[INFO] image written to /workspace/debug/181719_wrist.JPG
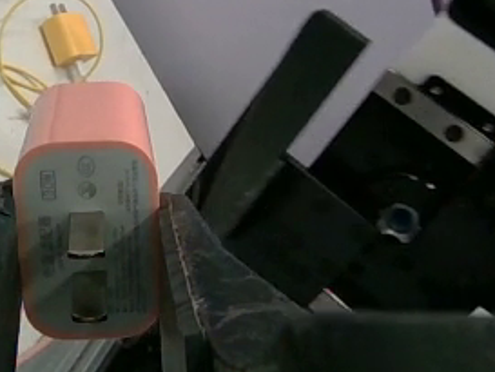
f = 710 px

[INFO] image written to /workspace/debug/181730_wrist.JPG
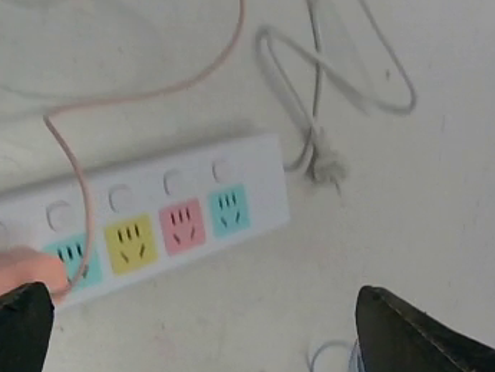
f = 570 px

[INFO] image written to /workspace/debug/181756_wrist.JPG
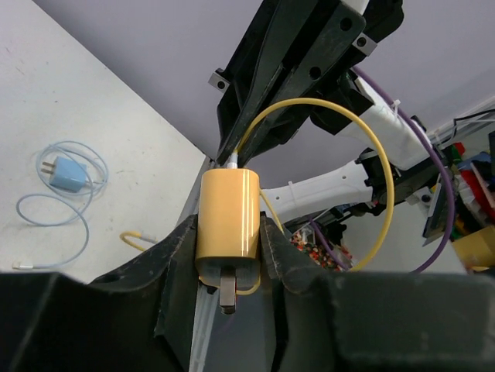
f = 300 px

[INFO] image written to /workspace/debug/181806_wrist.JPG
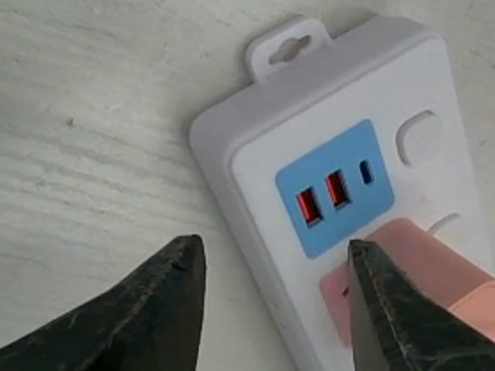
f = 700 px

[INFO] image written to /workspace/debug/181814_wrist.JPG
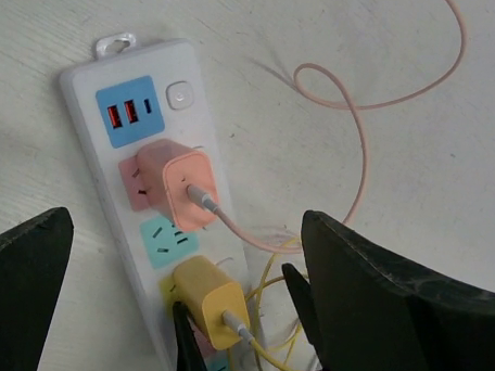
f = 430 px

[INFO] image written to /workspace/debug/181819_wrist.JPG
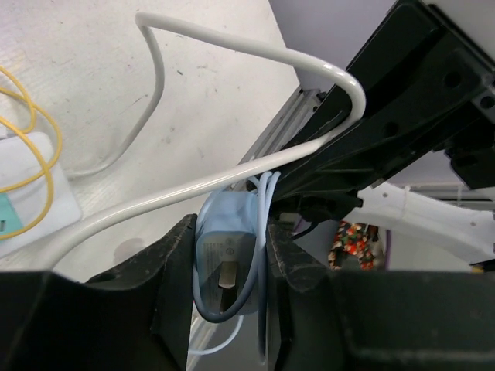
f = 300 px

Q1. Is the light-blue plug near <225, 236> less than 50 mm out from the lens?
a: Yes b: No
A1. b

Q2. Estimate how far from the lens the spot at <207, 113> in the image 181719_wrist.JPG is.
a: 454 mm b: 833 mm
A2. b

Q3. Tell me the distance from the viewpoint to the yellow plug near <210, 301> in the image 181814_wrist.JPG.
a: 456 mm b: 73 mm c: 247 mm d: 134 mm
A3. c

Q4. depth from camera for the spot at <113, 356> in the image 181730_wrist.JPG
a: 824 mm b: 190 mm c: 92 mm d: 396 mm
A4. d

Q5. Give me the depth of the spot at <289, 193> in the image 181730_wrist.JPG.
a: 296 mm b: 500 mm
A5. b

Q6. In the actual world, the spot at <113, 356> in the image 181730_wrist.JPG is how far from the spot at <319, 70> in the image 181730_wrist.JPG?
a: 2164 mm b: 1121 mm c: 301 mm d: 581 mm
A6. c

